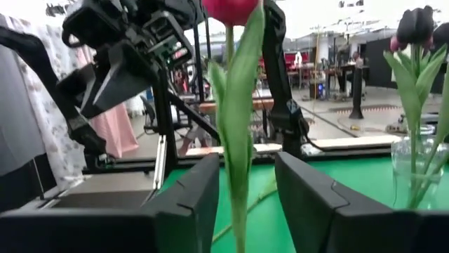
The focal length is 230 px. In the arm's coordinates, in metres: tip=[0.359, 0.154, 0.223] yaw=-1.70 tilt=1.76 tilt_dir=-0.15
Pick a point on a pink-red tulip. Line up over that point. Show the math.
Pink-red tulip: pixel (237, 140)
Spot straight below the gripper: (245, 163)
Offset right in the image ≈ -0.003 m
Offset up in the image ≈ 0.000 m
Image right, in the arm's axes = (cos(yaw), sin(yaw)) = (cos(-1.70), sin(-1.70)) = (-0.129, -0.992)
Image up, in the arm's axes = (-sin(yaw), cos(yaw)) = (0.992, -0.129)
Move = offset right × image right + offset up × image up = -0.003 × (-0.129, -0.992) + 0.000 × (0.992, -0.129) = (0.000, 0.003) m
Target = tip + move = (0.359, 0.154) + (0.000, 0.003) = (0.359, 0.157) m
Distance to move = √(0.000² + 0.003²) = 0.003 m
Lined up already (within 0.02 m)? 0.003 < 0.02, so yes
